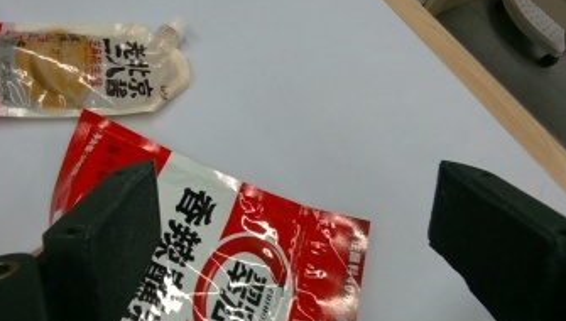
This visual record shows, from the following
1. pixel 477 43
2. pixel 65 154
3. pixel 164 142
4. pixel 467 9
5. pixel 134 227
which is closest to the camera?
pixel 134 227

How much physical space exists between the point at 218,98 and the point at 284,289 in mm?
163

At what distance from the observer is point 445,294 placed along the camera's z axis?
291 millimetres

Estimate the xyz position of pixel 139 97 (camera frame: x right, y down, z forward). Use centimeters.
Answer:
(-11.3, -5.0, 28.0)

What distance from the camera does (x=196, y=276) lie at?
0.235 m

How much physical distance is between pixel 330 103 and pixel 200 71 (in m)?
0.123

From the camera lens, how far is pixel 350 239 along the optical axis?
269mm

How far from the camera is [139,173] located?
0.086 m

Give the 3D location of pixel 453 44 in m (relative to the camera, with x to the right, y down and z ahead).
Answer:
(0.221, -0.151, 0.487)

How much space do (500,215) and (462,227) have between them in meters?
0.012

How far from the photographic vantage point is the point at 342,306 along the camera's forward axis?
24.3 centimetres

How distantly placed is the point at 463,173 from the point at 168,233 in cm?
19.5

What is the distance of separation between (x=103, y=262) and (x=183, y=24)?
292mm

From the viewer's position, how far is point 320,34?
38.9cm

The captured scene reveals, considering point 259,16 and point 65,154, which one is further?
point 259,16

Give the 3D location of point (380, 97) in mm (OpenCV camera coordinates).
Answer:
(97, -64, 373)

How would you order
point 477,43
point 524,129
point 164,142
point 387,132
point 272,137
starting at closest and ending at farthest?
point 164,142 → point 272,137 → point 387,132 → point 524,129 → point 477,43

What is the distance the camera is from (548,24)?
63.76 inches

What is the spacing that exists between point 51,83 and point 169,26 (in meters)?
0.106

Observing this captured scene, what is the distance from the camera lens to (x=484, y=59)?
60.92 inches

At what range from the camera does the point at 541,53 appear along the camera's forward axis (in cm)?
169.5

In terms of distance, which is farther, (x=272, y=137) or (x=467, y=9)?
(x=467, y=9)

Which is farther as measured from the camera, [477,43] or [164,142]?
[477,43]
